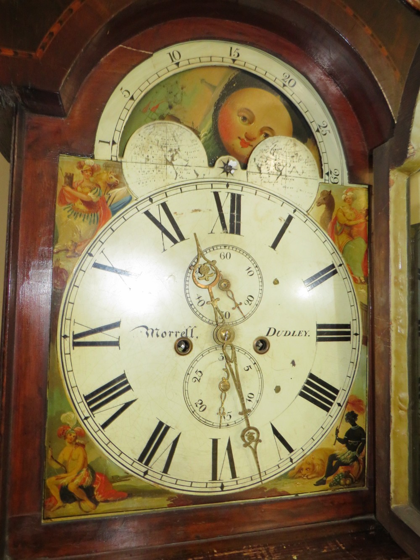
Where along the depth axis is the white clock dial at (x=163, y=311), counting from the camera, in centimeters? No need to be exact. 65 cm
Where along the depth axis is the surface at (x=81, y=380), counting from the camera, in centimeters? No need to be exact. 62 cm
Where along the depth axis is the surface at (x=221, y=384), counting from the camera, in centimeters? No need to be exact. 65 cm
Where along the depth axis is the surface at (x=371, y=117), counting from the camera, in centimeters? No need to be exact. 69 cm
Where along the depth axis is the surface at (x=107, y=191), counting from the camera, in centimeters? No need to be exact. 64 cm
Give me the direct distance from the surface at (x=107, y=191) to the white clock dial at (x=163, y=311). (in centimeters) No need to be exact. 14 cm
